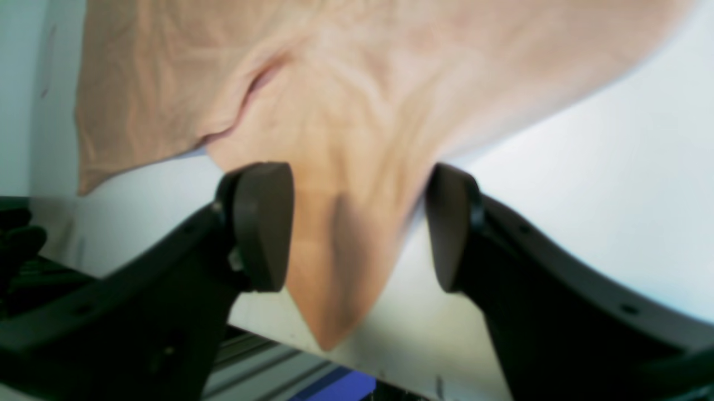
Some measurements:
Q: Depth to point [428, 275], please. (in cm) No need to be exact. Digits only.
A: 12
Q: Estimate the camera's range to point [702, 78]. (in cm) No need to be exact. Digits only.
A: 8
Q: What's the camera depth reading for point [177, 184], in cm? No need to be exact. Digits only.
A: 25
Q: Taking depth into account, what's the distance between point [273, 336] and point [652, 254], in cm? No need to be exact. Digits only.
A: 17
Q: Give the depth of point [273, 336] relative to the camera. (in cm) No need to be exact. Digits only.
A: 18
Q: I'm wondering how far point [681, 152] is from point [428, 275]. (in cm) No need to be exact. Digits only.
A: 8
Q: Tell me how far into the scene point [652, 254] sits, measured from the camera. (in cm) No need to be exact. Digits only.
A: 9
